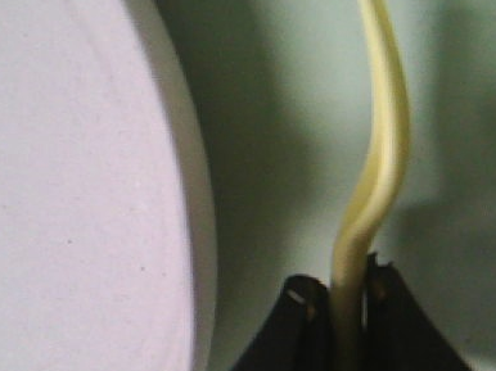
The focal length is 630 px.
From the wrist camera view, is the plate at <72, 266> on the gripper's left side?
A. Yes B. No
A.
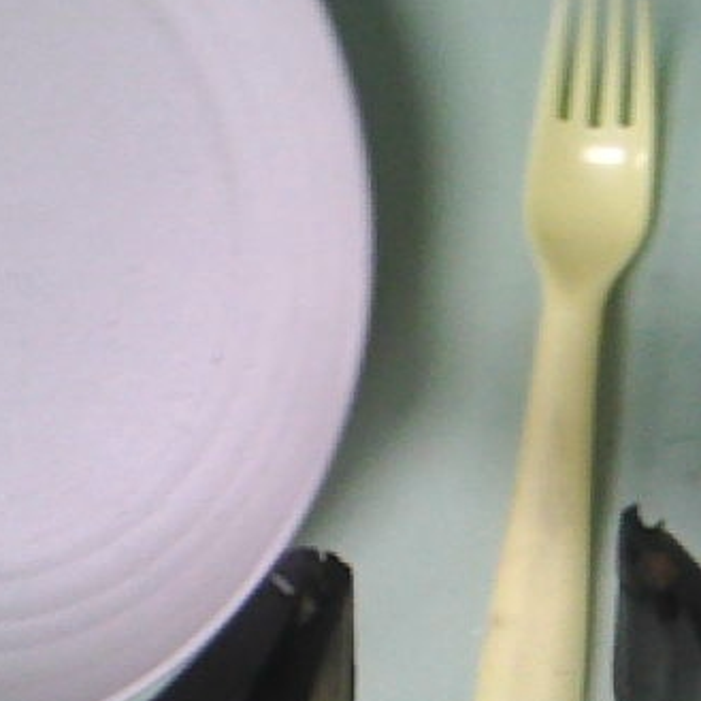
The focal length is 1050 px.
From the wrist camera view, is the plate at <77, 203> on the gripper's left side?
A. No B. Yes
B.
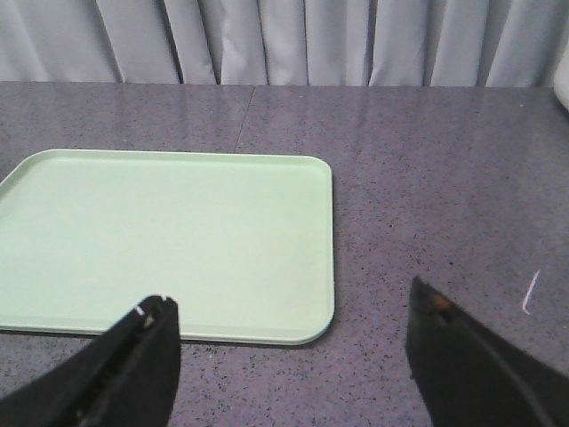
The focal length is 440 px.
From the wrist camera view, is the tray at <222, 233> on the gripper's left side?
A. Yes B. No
A.
